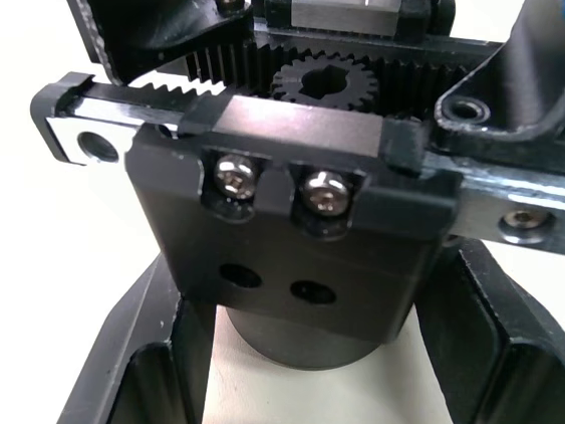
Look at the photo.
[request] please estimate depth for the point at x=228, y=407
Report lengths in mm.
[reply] 85 mm or so.
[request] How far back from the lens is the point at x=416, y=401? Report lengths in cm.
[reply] Close to 8.4 cm.
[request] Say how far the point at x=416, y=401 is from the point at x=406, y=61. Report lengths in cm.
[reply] The distance is about 6.9 cm.
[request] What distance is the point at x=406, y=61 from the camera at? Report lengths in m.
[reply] 0.061 m, roughly.
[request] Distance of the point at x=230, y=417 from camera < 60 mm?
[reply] no
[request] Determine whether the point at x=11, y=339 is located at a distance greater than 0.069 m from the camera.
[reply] yes
